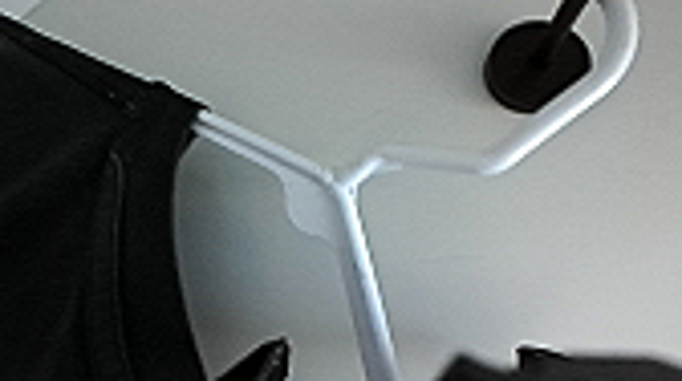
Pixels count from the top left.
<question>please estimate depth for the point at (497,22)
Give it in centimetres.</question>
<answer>21.0 cm.</answer>
